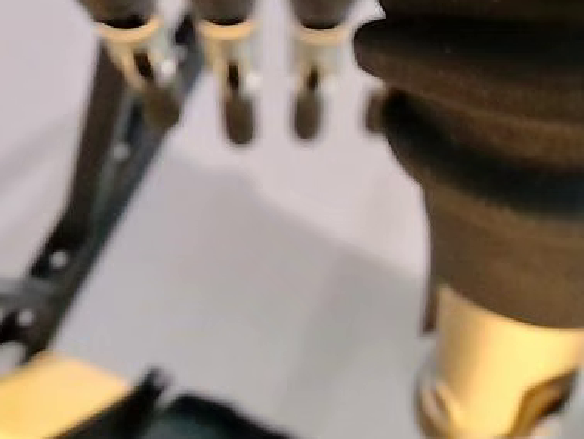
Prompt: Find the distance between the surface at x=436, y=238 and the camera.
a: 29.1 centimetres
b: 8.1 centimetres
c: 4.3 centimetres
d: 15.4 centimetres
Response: b

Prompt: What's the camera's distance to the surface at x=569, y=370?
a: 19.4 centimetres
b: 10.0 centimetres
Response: b

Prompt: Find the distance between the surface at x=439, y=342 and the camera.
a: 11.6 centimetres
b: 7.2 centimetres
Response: a

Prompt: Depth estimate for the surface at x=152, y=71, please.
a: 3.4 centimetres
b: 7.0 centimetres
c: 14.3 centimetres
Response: c

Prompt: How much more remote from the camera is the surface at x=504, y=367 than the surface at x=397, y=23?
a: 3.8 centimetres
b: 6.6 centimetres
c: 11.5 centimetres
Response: a

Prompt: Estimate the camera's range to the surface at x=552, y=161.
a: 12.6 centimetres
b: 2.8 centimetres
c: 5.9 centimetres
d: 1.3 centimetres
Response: c

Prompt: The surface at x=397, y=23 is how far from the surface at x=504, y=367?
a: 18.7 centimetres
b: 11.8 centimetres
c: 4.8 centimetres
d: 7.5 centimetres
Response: d

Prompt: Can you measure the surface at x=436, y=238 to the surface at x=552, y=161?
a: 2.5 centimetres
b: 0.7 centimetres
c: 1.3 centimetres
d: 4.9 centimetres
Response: a

